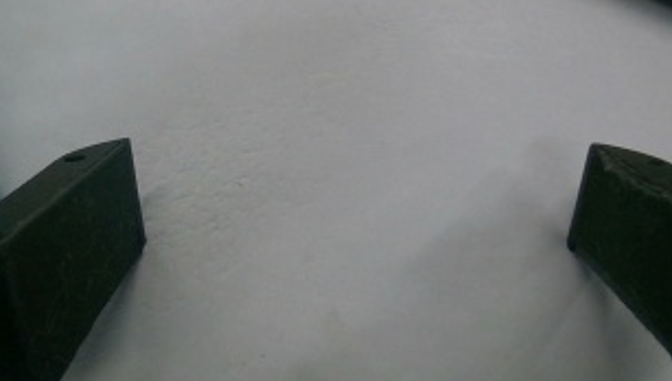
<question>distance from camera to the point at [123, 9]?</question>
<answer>The point at [123, 9] sits about 4.8 inches away.</answer>
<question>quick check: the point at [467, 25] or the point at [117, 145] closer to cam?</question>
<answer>The point at [117, 145] is nearer.</answer>
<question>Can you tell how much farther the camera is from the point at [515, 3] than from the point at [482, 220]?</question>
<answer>Close to 1.0 inches.</answer>
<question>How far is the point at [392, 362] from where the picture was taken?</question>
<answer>Around 3.6 inches.</answer>
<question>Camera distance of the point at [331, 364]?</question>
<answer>Estimated at 3.5 inches.</answer>
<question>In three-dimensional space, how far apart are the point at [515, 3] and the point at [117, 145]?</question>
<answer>~4.2 inches</answer>
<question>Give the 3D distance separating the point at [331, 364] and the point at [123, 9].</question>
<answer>4.0 inches</answer>
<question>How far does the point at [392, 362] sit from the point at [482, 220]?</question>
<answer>Close to 1.4 inches.</answer>
